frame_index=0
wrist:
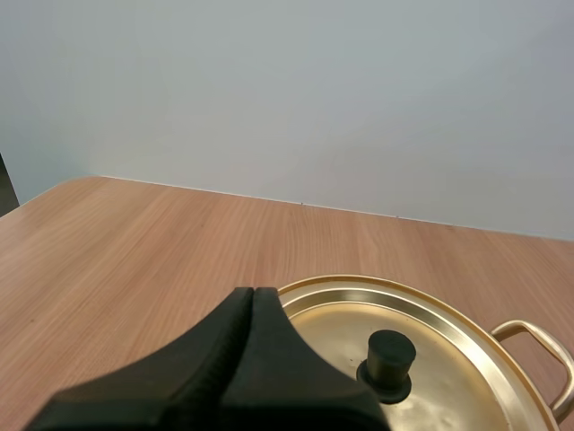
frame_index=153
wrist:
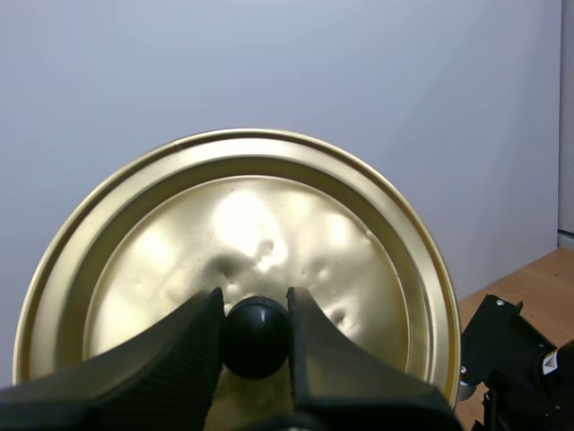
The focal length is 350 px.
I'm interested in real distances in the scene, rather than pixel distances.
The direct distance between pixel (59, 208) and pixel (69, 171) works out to 0.04 m.
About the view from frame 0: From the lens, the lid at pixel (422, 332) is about 0.23 m away.
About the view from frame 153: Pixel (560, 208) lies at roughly 0.73 m from the camera.
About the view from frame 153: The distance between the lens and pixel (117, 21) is 0.36 m.
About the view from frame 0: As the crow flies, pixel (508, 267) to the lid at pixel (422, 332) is 0.26 m.
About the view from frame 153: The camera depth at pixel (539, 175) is 0.67 m.
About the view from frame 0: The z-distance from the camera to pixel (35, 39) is 0.42 m.
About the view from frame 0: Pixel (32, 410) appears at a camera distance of 0.22 m.
